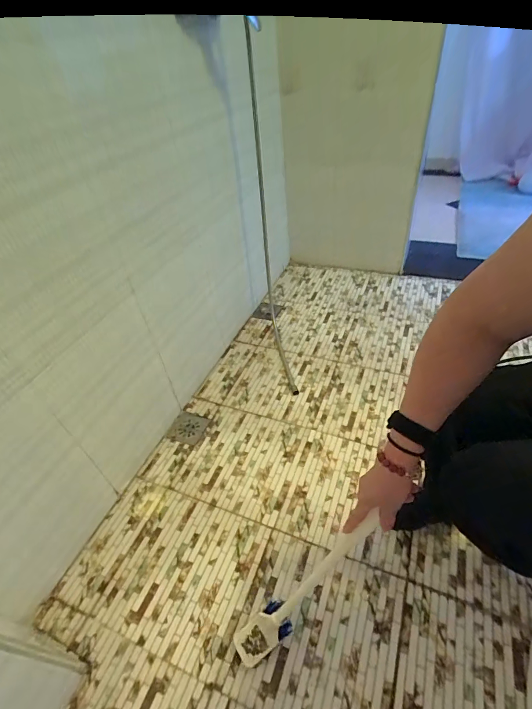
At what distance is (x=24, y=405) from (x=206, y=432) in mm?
518

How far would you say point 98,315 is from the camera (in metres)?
0.76

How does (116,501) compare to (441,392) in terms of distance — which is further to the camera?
(116,501)

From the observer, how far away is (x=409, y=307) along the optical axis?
4.728 ft

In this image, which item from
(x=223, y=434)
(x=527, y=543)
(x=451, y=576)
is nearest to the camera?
(x=527, y=543)

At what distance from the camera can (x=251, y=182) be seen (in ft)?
3.80

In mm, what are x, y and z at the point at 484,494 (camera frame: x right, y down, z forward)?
(275, 177, 453)

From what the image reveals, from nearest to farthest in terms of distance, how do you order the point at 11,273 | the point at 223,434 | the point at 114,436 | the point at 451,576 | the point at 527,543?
the point at 527,543 < the point at 11,273 < the point at 451,576 < the point at 114,436 < the point at 223,434

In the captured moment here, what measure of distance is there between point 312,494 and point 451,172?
2285mm

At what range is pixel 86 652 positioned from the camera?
0.72 m

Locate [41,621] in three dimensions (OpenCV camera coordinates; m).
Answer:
(-0.477, 0.567, 0.762)

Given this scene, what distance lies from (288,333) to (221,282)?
1.062ft

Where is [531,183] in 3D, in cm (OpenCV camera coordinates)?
(164.5, -105.9, 222.7)

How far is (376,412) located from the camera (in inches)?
42.65

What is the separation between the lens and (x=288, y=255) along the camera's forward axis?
170.6cm

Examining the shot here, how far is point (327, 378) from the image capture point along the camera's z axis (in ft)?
3.95

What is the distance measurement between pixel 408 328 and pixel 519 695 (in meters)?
1.00

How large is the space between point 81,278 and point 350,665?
90.3 centimetres

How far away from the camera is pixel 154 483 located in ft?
3.18

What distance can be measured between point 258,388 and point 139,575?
1.953 ft

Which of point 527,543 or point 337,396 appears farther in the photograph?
point 337,396

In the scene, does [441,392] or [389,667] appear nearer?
[441,392]

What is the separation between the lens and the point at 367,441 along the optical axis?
1.01 meters
